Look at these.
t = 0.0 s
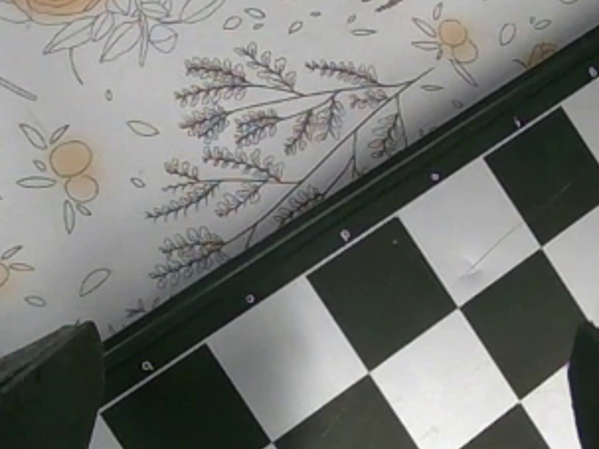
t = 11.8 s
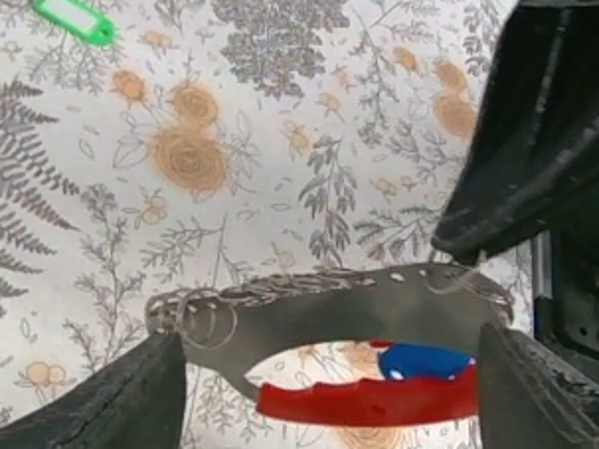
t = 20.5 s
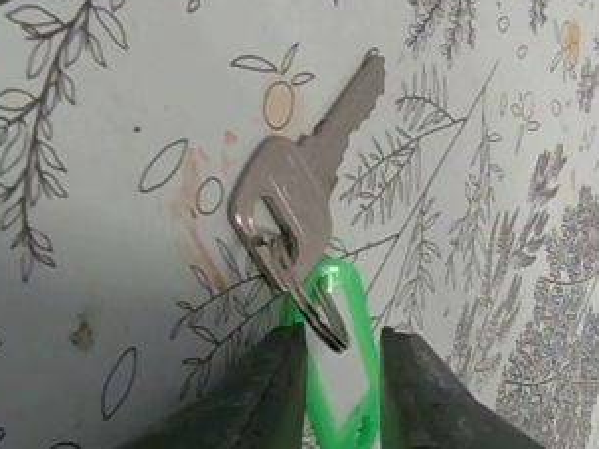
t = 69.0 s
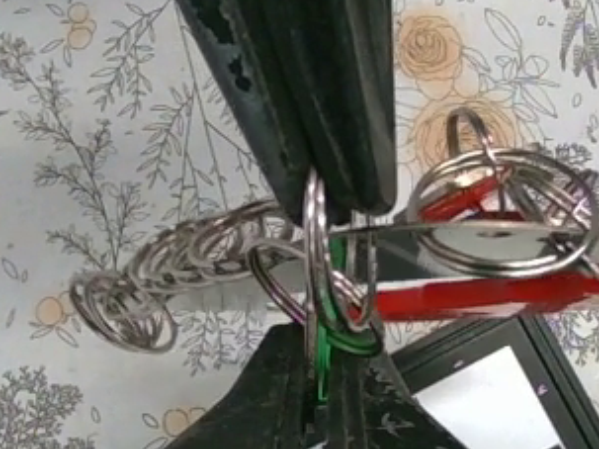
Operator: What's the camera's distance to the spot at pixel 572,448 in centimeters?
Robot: 27.5 cm
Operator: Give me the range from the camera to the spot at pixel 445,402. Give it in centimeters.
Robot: 28.0 cm
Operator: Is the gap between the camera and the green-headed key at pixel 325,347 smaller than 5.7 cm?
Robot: no
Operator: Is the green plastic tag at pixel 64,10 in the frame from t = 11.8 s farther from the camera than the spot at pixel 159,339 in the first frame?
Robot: yes
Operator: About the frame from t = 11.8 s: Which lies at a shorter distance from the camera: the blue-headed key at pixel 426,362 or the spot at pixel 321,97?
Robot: the blue-headed key at pixel 426,362
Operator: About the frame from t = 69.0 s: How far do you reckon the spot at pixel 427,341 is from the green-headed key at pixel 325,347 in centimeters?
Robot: 16.7 cm
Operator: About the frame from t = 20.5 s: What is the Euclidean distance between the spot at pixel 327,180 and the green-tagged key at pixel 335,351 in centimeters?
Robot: 3.4 cm
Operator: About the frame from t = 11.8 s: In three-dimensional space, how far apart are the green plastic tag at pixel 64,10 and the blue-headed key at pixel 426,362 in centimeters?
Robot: 33.0 cm
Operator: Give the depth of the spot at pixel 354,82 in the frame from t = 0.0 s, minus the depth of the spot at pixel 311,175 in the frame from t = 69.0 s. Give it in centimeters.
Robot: 19.6 cm
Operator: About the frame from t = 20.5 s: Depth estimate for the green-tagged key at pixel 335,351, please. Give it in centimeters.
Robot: 16.5 cm
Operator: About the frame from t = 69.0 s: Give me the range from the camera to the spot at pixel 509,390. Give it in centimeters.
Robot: 28.0 cm
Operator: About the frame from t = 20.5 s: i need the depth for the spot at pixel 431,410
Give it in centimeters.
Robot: 9.9 cm
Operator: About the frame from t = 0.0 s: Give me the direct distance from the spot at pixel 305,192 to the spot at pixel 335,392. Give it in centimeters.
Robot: 6.8 cm
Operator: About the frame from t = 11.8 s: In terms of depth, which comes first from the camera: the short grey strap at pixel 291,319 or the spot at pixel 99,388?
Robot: the spot at pixel 99,388
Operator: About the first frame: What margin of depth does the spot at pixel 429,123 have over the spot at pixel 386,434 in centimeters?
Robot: 4.2 cm
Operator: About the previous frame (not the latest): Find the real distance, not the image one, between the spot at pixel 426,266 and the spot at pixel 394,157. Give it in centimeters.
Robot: 3.1 cm
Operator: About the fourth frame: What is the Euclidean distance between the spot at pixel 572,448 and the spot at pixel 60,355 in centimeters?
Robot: 18.1 cm
